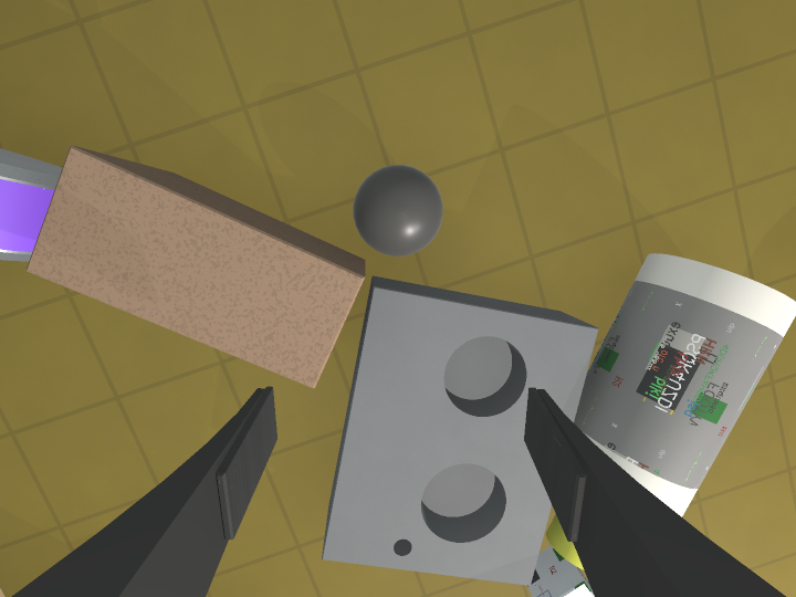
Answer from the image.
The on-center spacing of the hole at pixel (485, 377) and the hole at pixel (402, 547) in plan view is 9 cm.
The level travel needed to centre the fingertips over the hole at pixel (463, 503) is 9 cm.
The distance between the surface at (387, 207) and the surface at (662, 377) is 14 cm.
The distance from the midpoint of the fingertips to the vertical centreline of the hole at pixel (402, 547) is 10 cm.
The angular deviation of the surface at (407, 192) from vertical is 68 degrees.
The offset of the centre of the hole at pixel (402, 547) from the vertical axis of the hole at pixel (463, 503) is 4 cm.
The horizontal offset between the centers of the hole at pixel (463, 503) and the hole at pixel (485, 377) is 6 cm.
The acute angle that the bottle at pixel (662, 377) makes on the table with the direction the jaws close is 66 degrees.
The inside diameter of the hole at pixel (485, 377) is 4 cm.
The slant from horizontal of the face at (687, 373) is 27 degrees.
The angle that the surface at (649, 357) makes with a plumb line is 35 degrees.
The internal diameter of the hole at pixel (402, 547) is 1 cm.
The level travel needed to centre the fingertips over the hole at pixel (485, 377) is 5 cm.
